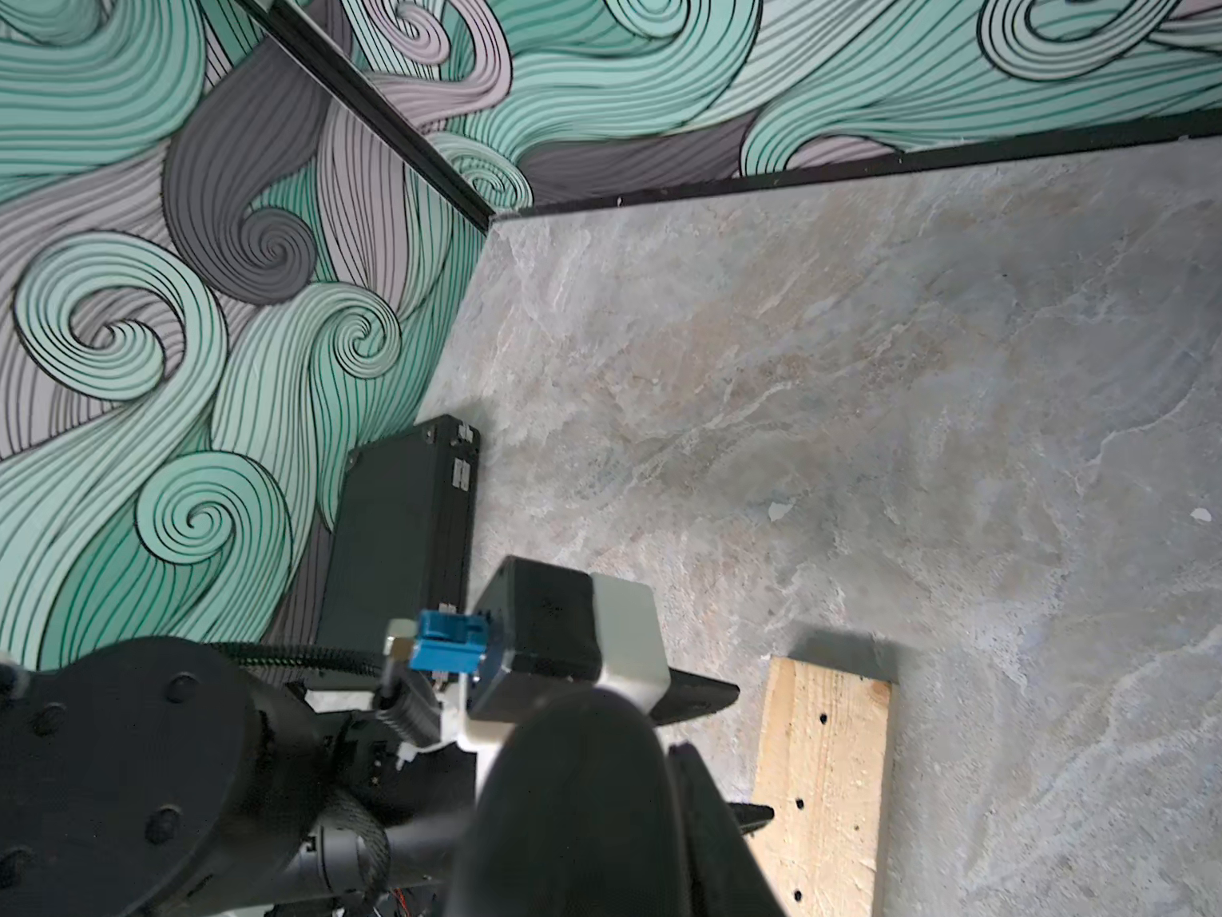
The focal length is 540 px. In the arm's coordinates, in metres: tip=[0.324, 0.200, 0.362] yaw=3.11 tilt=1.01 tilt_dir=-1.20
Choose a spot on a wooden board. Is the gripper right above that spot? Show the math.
Wooden board: at (827, 707)
Where the gripper would land: (859, 747)
Error right in the image ≈ -0.016 m
Error up in the image ≈ 0.023 m
Image right, in the arm's axes = (cos(yaw), sin(yaw)) = (cos(3.11), sin(3.11)) = (-1.000, 0.032)
Image up, in the arm's axes = (-sin(yaw), cos(yaw)) = (-0.032, -1.000)
Move = error right × image right + error up × image up = -0.016 × (-1.000, 0.032) + 0.023 × (-0.032, -1.000) = (0.015, -0.024) m
Goal = tip + move = (0.324, 0.200) + (0.015, -0.024) = (0.339, 0.176) m
Length of the move = √(0.015² + (-0.024)²) = 0.028 m
Lined up (within 0.02 m)? 0.028 ≥ 0.02, so no
